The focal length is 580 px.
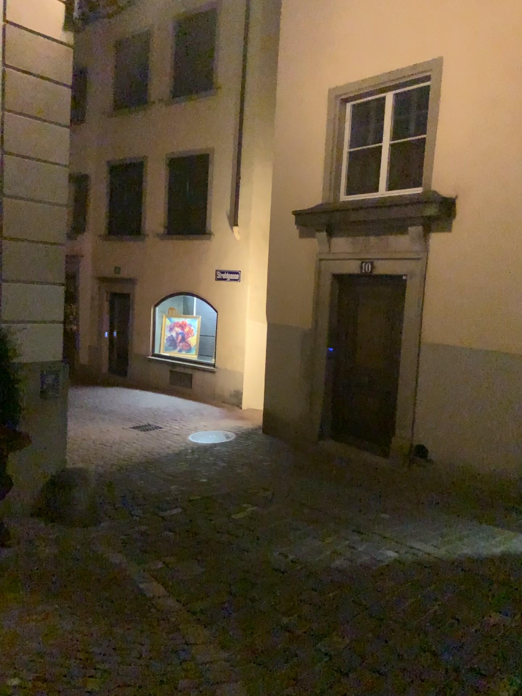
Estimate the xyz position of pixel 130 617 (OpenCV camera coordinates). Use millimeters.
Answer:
(-713, 1525, 3189)

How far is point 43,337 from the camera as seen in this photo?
466 centimetres

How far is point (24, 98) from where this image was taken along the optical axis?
4.44 m

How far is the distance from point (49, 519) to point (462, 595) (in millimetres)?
3117

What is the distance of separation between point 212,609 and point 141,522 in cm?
153

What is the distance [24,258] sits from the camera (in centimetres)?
448

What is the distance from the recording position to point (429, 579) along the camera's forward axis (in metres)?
3.86

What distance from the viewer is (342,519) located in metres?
4.99

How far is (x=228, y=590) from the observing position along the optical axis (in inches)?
143

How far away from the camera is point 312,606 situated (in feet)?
11.3

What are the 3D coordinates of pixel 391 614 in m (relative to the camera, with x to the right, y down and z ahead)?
(0.77, 1.60, 3.37)

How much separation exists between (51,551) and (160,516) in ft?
3.59

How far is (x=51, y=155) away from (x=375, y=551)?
3.94 metres

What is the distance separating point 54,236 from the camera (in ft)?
15.2

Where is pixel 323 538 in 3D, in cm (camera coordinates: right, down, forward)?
(50, 155, 455)

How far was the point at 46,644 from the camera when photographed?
9.21ft
